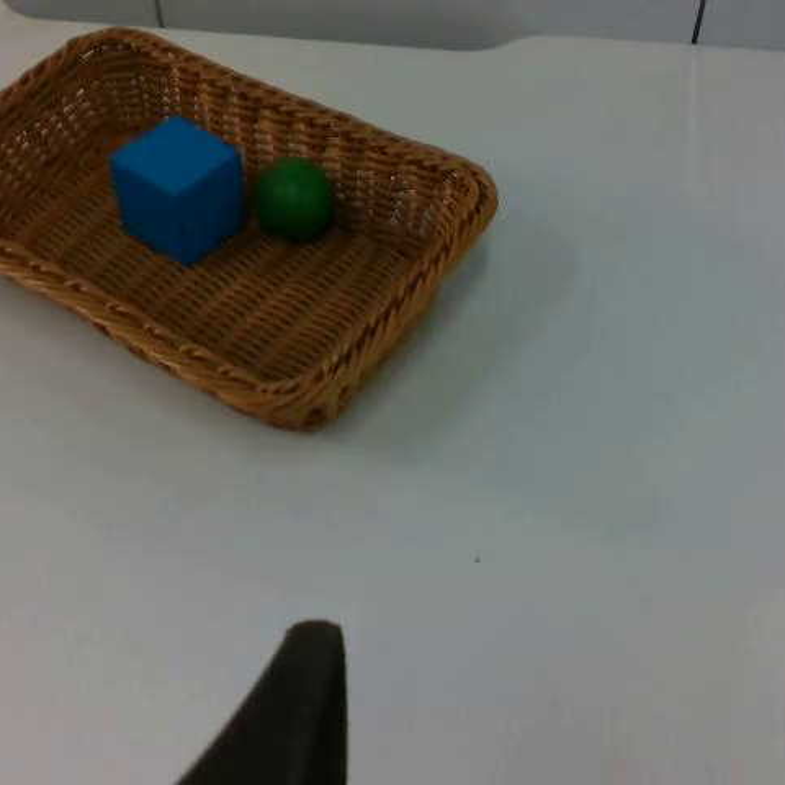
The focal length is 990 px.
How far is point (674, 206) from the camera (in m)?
0.612
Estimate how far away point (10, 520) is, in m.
0.467
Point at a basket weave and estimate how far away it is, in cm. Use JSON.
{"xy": [277, 326], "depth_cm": 52.9}
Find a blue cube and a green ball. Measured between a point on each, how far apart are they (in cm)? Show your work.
Blue cube: at (179, 175), depth ≈ 52.4 cm
Green ball: at (295, 192), depth ≈ 54.5 cm
Difference across the image ≈ 5.9 cm
Depth difference = 54.5 − 52.4 = 2.1 cm
Total distance = √(difference across the image² + depth difference²) = √(5.9² + 2.1²) = 6.3 cm
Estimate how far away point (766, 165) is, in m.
0.636
